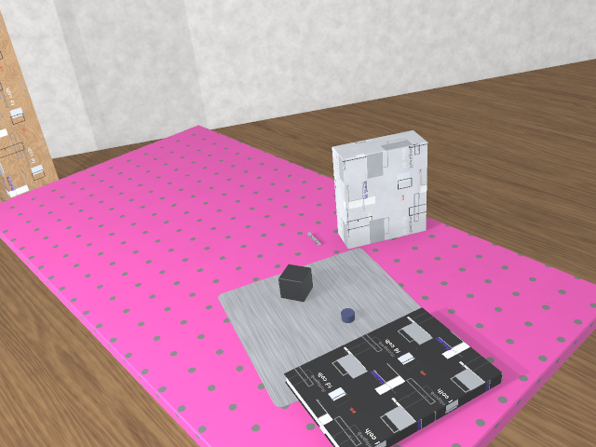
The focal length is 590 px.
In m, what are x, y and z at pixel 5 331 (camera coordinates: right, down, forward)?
(-1.008, 0.374, 2.046)

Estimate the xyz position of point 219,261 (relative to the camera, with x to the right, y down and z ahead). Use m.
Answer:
(-0.150, 0.072, 1.136)

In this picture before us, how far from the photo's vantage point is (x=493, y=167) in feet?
8.935

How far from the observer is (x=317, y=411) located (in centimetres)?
78.3

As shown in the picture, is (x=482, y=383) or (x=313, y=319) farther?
(x=313, y=319)

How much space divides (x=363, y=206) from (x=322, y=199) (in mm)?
222

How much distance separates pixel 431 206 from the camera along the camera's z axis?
2482 millimetres

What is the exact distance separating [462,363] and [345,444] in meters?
0.211

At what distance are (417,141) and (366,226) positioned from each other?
18.3cm

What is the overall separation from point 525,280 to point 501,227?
136.2cm

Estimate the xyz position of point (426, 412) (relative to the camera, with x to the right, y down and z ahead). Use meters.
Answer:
(0.165, 0.243, 0.765)

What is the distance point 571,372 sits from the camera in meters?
1.656

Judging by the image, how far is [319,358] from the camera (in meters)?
0.864

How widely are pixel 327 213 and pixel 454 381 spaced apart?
524mm

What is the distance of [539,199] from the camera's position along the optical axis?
2.444 metres

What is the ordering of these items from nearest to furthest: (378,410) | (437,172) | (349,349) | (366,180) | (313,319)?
(378,410), (349,349), (313,319), (366,180), (437,172)

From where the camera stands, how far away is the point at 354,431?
75.0cm

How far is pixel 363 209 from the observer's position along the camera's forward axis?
109.4 centimetres

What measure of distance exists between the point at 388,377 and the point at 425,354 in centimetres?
6.9

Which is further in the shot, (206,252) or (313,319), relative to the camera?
(206,252)

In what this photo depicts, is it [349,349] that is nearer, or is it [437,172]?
[349,349]

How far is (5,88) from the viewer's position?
2174 mm

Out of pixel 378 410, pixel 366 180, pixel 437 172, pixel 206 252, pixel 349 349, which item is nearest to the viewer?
pixel 378 410
